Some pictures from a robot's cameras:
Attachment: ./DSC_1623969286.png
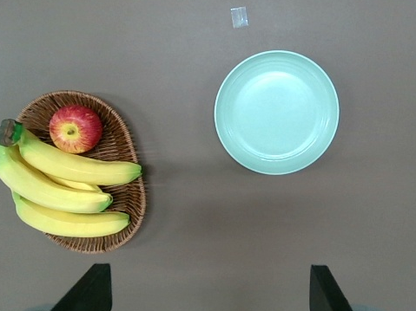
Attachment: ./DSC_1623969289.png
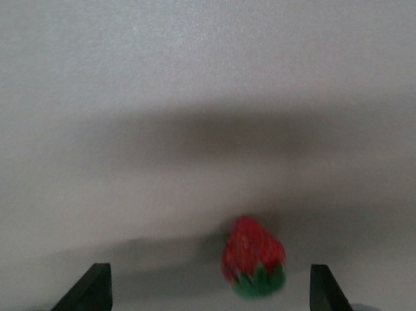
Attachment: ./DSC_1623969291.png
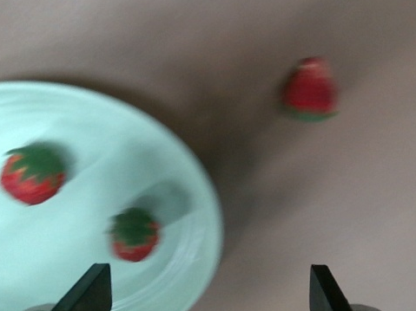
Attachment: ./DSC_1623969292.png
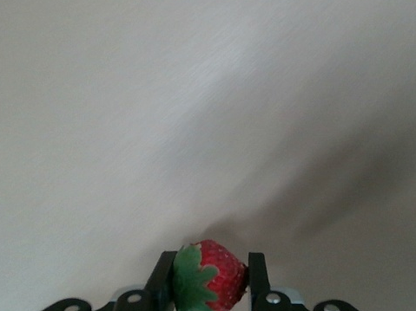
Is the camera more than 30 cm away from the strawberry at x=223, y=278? No
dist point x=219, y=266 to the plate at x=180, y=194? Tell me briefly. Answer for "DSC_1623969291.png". My estimate is 7.9 cm.
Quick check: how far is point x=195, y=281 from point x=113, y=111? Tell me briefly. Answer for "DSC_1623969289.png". I get 10.1 cm.
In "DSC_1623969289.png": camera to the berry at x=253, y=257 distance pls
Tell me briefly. Somewhere near 16.2 cm.
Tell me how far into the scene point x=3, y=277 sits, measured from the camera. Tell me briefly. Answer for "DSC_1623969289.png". 18.7 cm or so.
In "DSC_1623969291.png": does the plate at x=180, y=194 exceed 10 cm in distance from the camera Yes
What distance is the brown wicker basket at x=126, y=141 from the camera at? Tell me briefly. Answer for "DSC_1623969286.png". Depth: 55.5 cm.
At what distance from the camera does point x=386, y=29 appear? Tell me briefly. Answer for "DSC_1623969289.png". Its depth is about 15.7 cm.
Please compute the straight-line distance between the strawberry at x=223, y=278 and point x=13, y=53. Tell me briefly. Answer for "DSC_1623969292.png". About 15.7 cm, straight-line.
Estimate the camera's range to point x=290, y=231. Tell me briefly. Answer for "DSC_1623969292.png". The camera is 17.1 cm from point x=290, y=231.
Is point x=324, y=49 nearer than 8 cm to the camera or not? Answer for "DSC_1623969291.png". No
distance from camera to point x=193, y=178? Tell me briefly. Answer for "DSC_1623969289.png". Somewhere near 17.4 cm.
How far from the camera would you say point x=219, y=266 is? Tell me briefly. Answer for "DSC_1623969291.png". I'd say 26.0 cm.
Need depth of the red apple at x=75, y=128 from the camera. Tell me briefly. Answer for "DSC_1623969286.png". That's 51.5 cm.
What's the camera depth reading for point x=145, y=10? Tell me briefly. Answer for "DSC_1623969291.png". It's 18.0 cm away.
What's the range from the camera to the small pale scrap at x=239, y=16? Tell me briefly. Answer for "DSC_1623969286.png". It's roughly 52.4 cm from the lens.
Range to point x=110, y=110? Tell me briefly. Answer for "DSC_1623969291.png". Depth: 18.1 cm.
